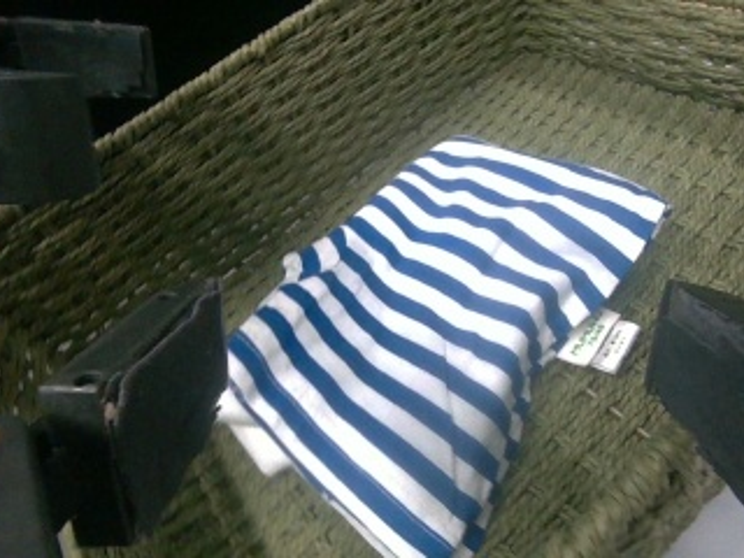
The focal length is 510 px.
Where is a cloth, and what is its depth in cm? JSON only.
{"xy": [440, 303], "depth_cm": 22.9}
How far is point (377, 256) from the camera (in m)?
0.255
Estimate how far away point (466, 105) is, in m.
0.357
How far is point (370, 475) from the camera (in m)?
0.188
